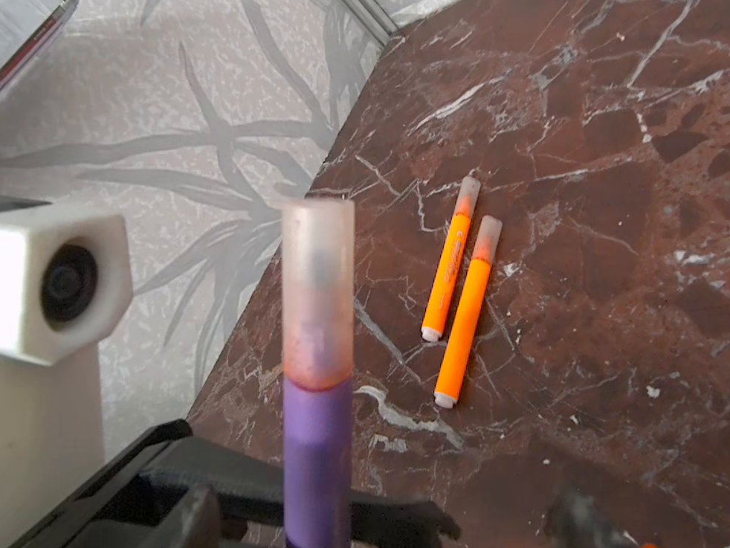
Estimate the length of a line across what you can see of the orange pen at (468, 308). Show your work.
Real span ≈ 13.3 cm
Edge pixels: (443, 407), (492, 217)
Span in the image = sqrt((492 - 443)^2 + (407 - 217)^2) = 196 px
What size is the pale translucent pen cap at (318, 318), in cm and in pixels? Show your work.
Real span ≈ 3.7 cm
Edge pixels: (318, 198), (318, 390)
Span in the image = 390 - 198 = 192 px
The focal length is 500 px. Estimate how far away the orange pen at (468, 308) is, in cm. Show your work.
Distance from the camera = focal length * real span / span in the image = 500 * 13.3 / 196 = 33.9 cm
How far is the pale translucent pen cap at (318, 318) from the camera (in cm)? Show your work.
Distance from the camera = focal length * real span / span in the image = 500 * 3.7 / 192 = 9.6 cm
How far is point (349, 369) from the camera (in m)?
0.107
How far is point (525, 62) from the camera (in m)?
0.477
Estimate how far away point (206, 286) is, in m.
0.661
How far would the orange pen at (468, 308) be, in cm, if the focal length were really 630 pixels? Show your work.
Distance from the camera = focal length * real span / span in the image = 630 * 13.3 / 196 = 42.8 cm
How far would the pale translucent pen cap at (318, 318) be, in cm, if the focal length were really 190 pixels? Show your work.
Distance from the camera = focal length * real span / span in the image = 190 * 3.7 / 192 = 3.7 cm
